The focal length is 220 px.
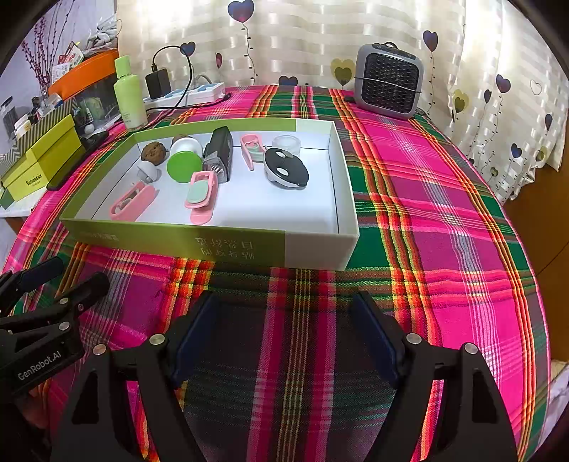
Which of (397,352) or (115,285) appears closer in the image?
(397,352)

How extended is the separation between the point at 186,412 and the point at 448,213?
10.12 inches

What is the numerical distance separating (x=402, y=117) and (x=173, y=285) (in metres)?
0.42

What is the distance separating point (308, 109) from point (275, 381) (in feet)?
1.15

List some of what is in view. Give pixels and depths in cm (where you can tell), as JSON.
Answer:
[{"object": "clear jar", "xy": [286, 143]}, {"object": "black block", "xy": [218, 154], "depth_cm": 16.5}, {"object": "green-sided cardboard box", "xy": [227, 245], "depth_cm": 11.8}, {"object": "grey fan heater", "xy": [389, 80], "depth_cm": 25.9}]

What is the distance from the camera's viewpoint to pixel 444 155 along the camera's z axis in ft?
0.80

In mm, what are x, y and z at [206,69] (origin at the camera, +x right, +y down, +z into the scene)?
(-203, -446, 425)

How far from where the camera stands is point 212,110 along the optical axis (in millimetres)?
311

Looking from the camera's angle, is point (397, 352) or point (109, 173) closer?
point (397, 352)

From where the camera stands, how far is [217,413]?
0.266 feet

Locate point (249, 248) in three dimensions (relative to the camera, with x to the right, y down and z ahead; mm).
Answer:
(-18, 6, 120)

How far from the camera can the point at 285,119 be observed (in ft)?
0.64

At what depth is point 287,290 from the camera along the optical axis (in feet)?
0.41

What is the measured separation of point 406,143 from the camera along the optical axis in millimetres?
249

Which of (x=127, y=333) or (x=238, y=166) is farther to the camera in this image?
(x=238, y=166)

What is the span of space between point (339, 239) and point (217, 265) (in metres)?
0.08

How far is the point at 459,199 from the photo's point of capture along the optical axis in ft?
0.59

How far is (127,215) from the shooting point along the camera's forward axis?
0.15 meters
